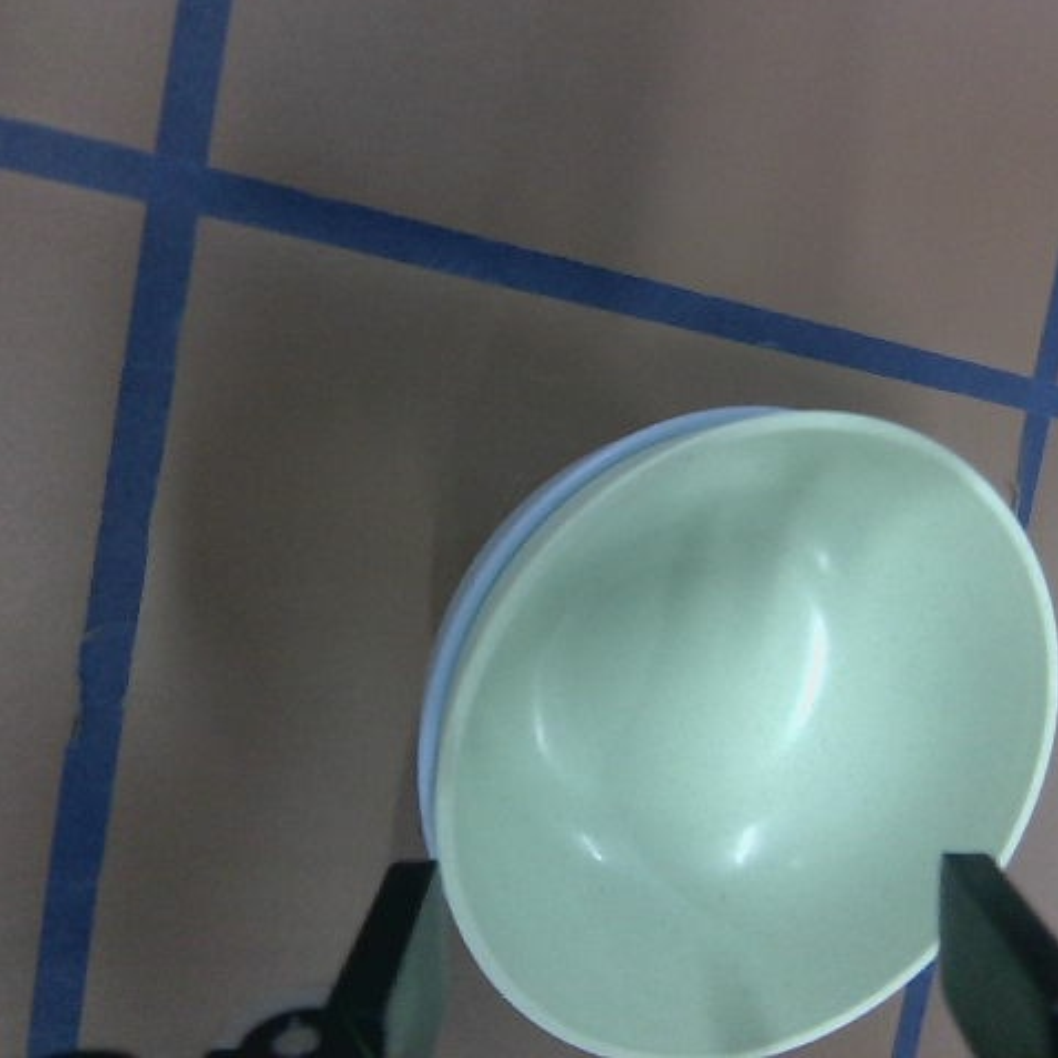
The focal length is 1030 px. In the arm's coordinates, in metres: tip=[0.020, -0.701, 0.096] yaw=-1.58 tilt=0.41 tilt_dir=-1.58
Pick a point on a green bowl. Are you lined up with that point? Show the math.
Green bowl: at (757, 682)
Where the gripper would land: (509, 736)
Error right in the picture ≈ 0.070 m
Error up in the picture ≈ 0.004 m
Picture right, in the arm's axes = (cos(yaw), sin(yaw)) = (cos(-1.58), sin(-1.58)) = (-0.009, -1.000)
Picture up, in the arm's axes = (-sin(yaw), cos(yaw)) = (1.000, -0.009)
Move = error right × picture right + error up × picture up = 0.070 × (-0.009, -1.000) + 0.004 × (1.000, -0.009) = (0.003, -0.070) m
New position = tip + move = (0.020, -0.701) + (0.003, -0.070) = (0.023, -0.771) m
Distance to move = √(0.003² + (-0.070)²) = 0.070 m
Lined up (within 0.02 m)? 0.070 ≥ 0.02, so no
